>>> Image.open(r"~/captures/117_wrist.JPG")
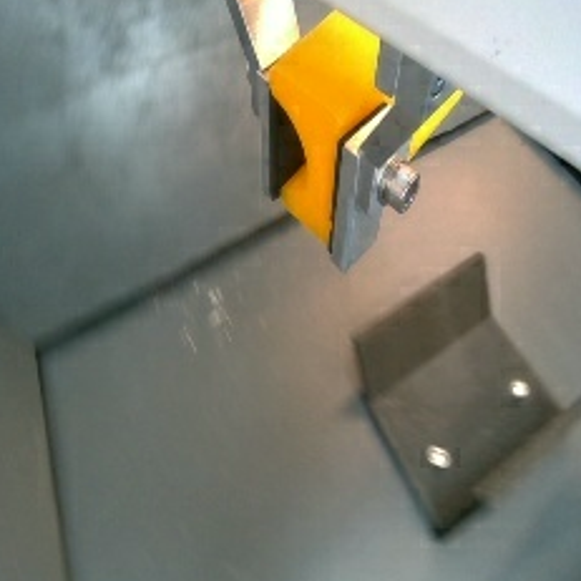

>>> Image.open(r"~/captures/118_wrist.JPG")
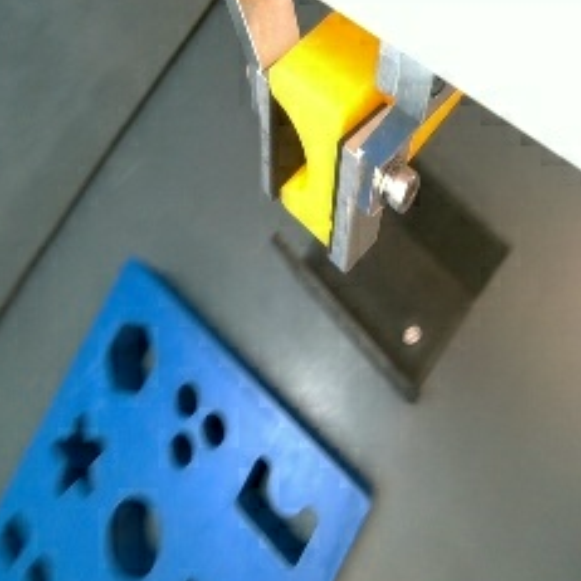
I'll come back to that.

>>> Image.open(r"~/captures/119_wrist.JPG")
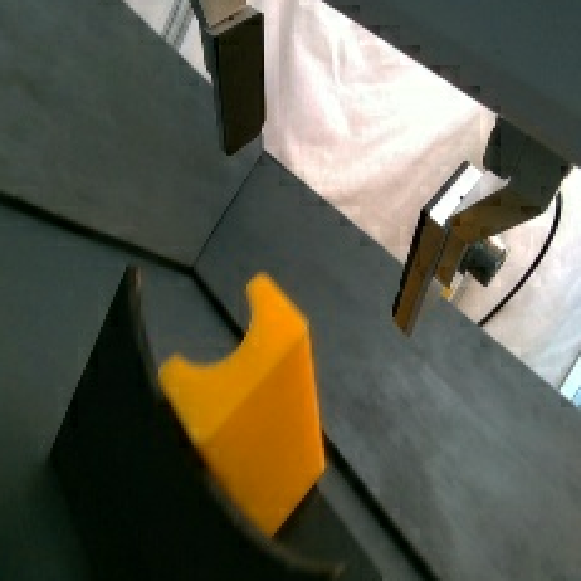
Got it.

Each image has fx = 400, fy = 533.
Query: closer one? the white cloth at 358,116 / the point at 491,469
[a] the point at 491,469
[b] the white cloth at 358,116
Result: [a]
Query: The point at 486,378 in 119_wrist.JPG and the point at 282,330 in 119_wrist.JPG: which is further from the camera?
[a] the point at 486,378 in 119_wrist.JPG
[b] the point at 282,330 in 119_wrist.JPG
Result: [a]
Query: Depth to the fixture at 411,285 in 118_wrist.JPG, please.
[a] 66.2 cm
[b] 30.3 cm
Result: [b]
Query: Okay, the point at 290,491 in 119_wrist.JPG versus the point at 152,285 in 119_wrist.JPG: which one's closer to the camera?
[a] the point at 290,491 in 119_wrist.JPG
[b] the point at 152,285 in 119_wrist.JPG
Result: [a]
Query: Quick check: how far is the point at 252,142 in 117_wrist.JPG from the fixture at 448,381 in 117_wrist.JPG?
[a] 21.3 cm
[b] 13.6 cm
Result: [a]
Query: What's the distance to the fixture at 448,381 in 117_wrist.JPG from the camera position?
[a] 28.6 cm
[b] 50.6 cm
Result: [a]
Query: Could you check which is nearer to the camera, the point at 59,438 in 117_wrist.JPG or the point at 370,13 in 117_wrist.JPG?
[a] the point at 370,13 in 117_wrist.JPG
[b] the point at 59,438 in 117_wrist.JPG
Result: [a]
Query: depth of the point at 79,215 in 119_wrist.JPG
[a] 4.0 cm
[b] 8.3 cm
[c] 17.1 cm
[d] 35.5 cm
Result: [d]
